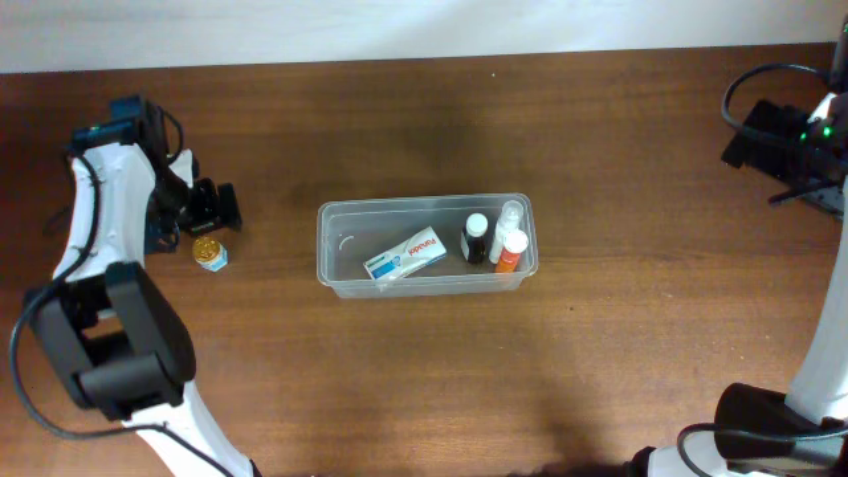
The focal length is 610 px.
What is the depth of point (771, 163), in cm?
57.0
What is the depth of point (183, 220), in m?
0.782
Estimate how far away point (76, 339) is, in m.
0.491
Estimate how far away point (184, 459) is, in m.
0.592
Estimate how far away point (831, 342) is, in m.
0.419
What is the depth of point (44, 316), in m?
0.479
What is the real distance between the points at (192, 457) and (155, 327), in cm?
17.0
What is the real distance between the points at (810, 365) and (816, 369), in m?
0.010
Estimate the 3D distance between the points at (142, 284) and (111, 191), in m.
0.133
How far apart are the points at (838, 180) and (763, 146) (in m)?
0.081
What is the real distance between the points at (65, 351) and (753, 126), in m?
0.655
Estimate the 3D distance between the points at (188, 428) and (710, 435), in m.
0.490
